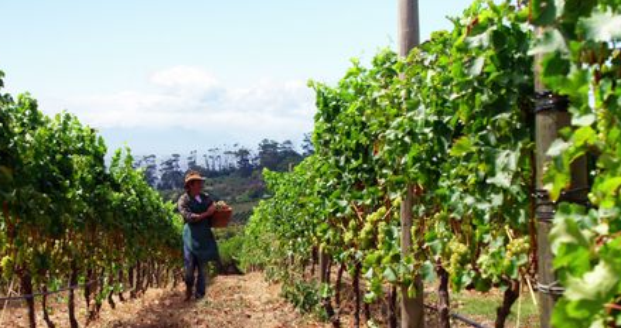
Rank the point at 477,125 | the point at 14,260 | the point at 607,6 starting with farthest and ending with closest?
the point at 14,260
the point at 477,125
the point at 607,6

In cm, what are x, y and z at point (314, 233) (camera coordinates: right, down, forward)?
(4, 94, 1063)

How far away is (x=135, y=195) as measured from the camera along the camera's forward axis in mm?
14390

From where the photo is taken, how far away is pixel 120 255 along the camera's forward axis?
14.4 meters

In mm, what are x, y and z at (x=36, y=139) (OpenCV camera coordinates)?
(-2832, -257, 8069)

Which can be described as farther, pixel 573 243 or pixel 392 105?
pixel 392 105

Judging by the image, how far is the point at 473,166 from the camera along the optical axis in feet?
13.9

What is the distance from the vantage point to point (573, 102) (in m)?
2.44

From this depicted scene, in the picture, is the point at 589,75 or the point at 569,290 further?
the point at 589,75

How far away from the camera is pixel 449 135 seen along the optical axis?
494 centimetres

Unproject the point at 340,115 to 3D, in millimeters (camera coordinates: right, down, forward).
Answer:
(262, -448, 7785)

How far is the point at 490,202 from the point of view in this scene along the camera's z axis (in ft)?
13.5

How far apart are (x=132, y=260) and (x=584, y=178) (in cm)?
1384

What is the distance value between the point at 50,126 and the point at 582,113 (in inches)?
317

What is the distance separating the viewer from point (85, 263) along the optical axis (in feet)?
38.7

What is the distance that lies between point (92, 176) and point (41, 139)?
8.14ft

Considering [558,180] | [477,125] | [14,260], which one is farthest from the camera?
[14,260]

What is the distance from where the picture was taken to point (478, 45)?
354 cm

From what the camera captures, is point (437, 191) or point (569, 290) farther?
point (437, 191)

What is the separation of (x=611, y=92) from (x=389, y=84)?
4.37m

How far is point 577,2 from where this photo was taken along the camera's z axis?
249 centimetres

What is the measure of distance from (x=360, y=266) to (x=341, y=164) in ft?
3.21

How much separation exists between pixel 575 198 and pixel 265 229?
68.4 feet
